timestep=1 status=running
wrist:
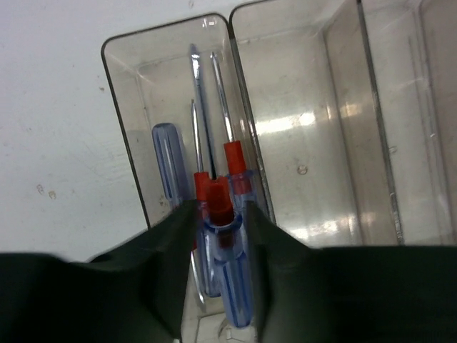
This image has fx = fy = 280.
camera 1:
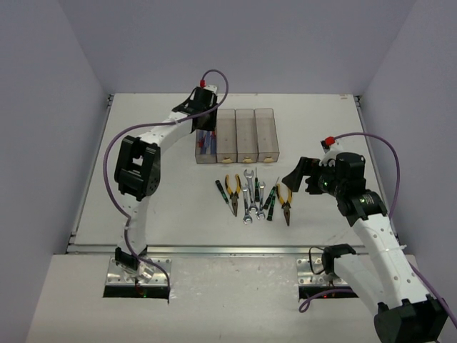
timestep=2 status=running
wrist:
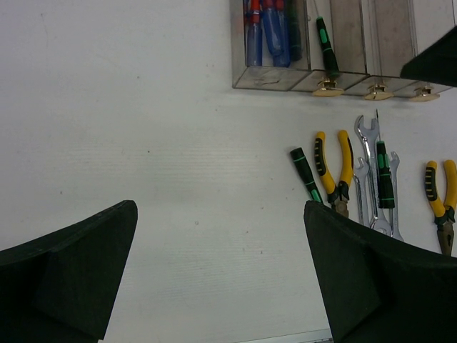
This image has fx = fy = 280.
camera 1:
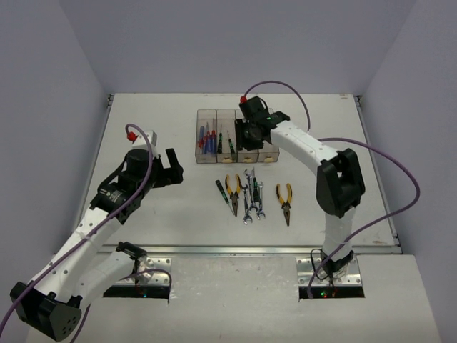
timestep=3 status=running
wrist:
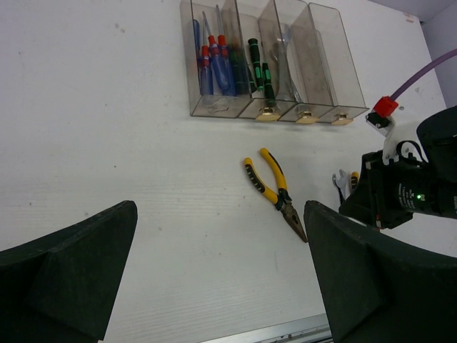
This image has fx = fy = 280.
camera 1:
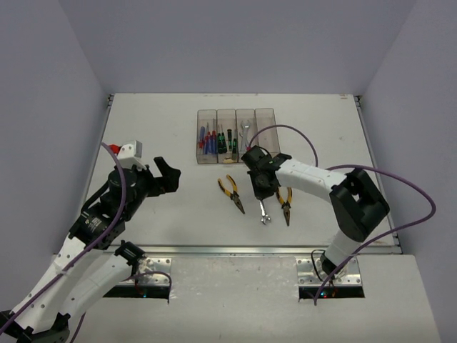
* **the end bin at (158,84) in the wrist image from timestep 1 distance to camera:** 200 mm
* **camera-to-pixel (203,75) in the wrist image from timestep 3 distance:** 438 mm
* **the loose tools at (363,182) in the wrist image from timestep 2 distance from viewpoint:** 390 mm
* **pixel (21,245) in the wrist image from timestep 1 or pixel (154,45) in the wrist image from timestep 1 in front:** Pixel (154,45) in the wrist image from timestep 1
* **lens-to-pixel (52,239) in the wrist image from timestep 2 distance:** 91 mm
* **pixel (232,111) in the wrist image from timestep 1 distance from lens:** 201 mm
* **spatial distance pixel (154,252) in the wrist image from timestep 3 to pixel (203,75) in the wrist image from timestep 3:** 274 mm
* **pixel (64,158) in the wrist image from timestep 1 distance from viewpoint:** 207 mm
